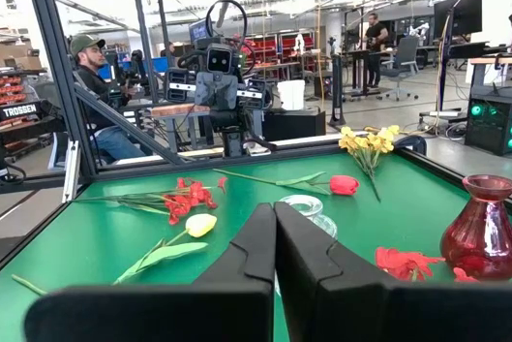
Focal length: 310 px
State whether the yellow tulip at pixel <201, 222> lies to the right or left of the small red vase at pixel <481, 245> as seen in the image.
A: left
B: right
A
Which is true of the yellow tulip at pixel <201, 222> compared with the small red vase at pixel <481, 245>: it is farther from the camera, or it is closer to the camera?
A: closer
B: farther
B
